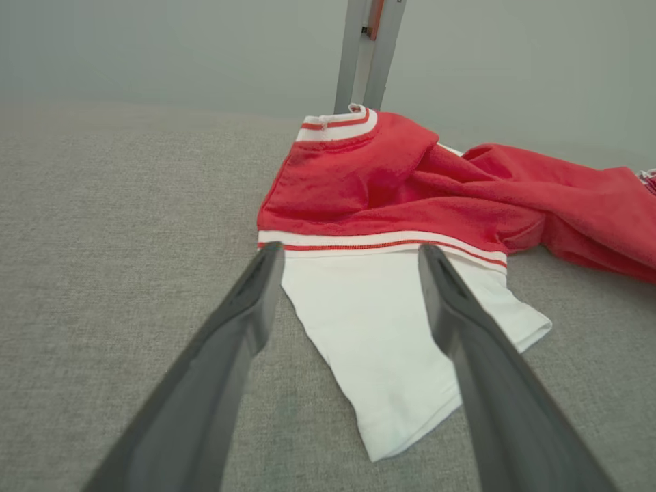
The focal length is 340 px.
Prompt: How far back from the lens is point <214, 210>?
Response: 23.1 cm

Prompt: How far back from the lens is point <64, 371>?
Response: 15.0 cm

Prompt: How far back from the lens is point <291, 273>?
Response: 19.5 cm

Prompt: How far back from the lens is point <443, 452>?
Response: 14.7 cm

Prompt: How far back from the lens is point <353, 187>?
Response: 21.1 cm

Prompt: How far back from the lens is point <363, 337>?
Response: 17.3 cm

